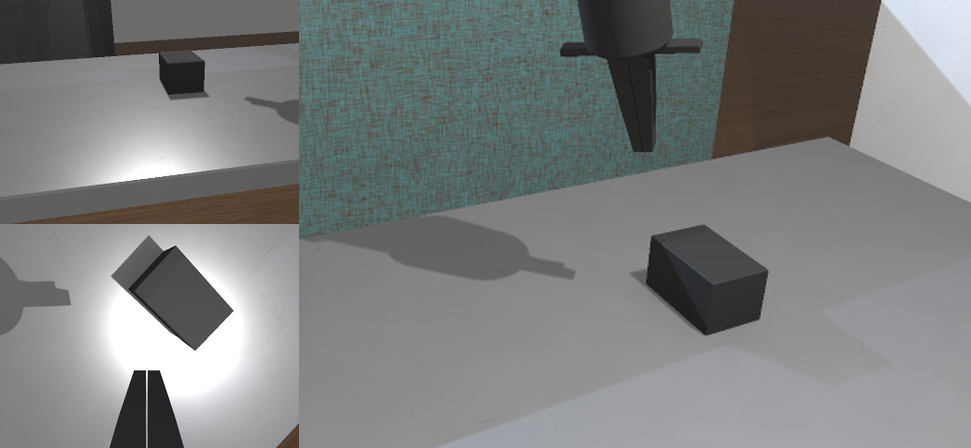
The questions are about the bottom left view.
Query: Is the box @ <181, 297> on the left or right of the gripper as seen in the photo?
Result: right
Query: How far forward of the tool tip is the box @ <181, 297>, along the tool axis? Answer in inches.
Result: around 4.5 in
